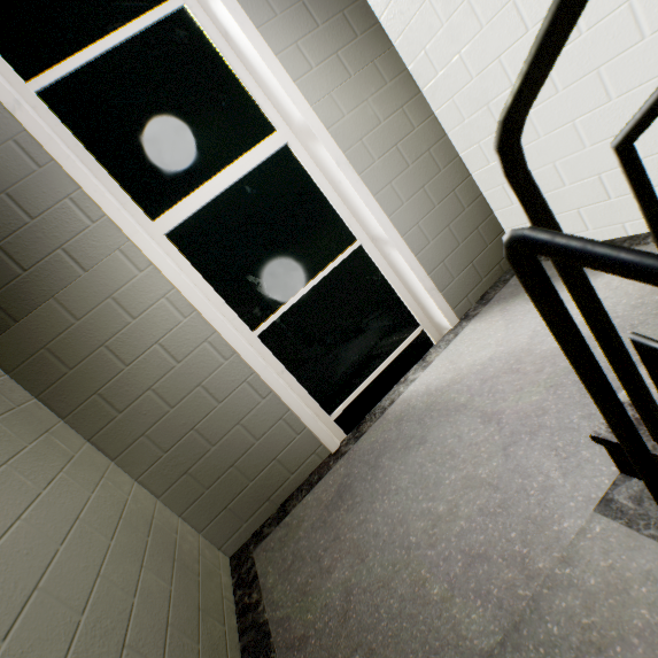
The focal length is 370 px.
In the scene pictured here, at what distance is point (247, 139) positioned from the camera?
2388 mm

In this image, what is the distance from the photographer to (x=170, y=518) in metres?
2.05

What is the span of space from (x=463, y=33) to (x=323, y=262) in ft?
4.99

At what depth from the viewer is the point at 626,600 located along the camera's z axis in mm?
912

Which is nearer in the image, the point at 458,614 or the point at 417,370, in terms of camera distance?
the point at 458,614

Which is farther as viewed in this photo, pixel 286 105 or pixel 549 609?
pixel 286 105

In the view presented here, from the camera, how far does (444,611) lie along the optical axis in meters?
1.18

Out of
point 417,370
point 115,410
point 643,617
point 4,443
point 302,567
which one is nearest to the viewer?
point 643,617

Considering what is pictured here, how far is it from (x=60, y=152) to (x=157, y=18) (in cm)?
101

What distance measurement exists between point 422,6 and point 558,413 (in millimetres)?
2372

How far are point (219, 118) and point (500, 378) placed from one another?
7.41 feet

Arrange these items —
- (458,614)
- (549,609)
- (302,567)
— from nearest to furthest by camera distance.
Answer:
(549,609)
(458,614)
(302,567)

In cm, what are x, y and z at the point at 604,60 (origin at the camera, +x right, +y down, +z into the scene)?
(128, -125, 172)

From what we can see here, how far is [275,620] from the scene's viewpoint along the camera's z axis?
1618 millimetres

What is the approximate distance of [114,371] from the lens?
201 cm

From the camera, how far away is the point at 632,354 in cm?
149

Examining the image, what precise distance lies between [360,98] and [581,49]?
1.22 metres

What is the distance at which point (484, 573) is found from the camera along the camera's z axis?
1.19 metres

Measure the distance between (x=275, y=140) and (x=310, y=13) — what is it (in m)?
0.76

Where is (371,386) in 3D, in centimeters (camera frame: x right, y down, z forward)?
(32, 43, 273)

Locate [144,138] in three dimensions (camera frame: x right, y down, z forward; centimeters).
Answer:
(-107, -111, 220)

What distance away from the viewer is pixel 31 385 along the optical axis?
6.22ft

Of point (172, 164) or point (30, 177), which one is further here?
point (172, 164)
